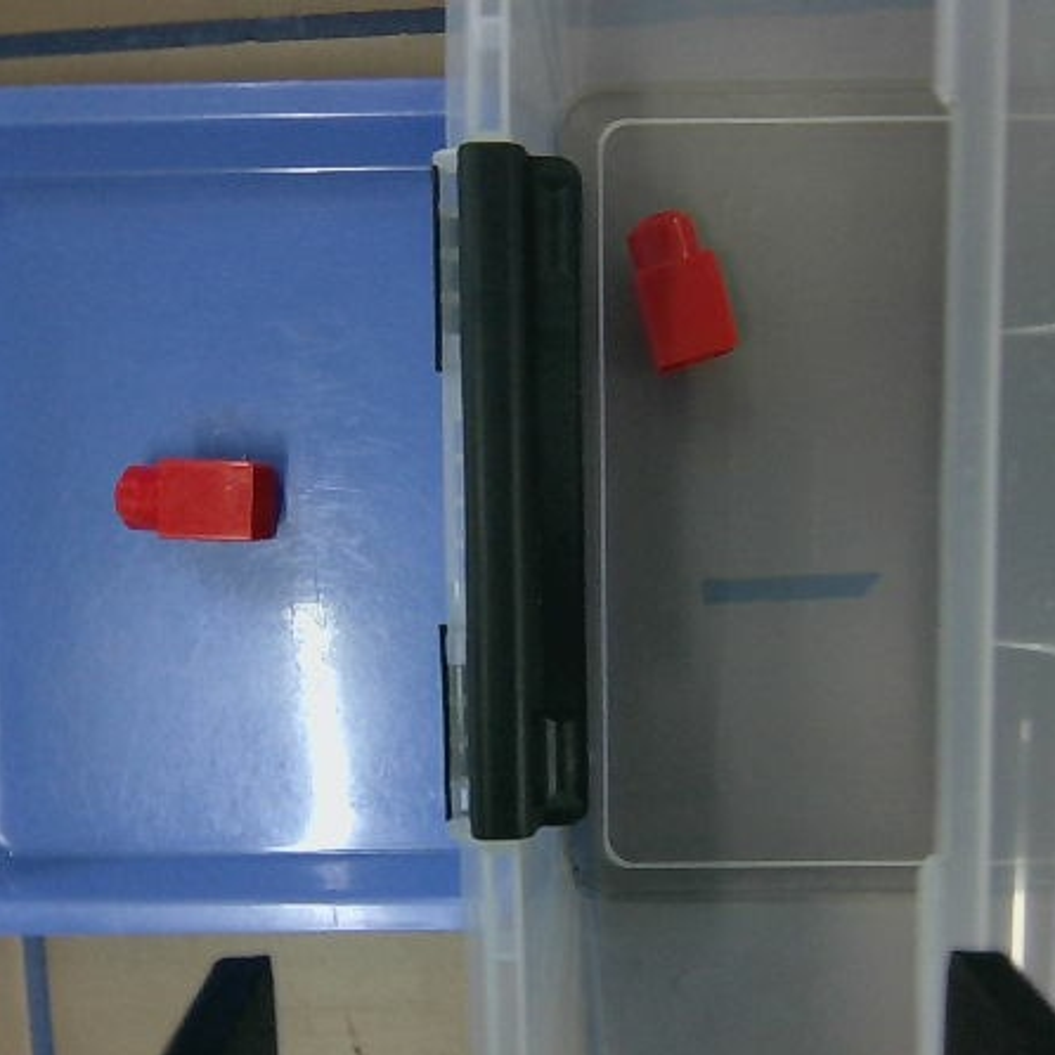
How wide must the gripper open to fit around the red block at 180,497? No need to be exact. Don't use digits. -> Three centimetres
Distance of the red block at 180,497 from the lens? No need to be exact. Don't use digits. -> Forty-three centimetres
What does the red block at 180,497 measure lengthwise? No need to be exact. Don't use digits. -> Six centimetres
